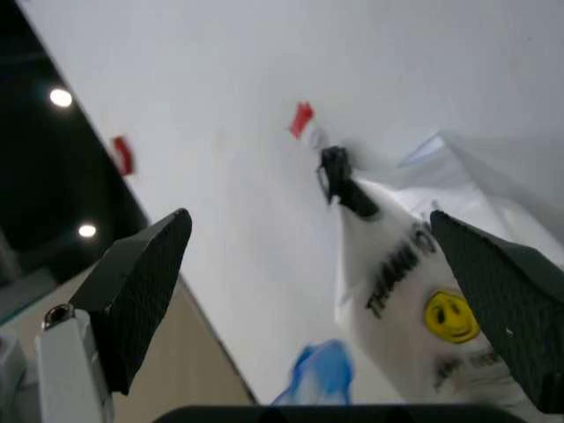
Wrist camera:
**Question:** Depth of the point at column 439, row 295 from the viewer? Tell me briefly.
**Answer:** Close to 411 mm.

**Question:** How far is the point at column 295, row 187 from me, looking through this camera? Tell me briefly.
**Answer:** About 572 mm.

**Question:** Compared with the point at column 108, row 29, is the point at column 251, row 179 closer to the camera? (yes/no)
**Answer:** Yes

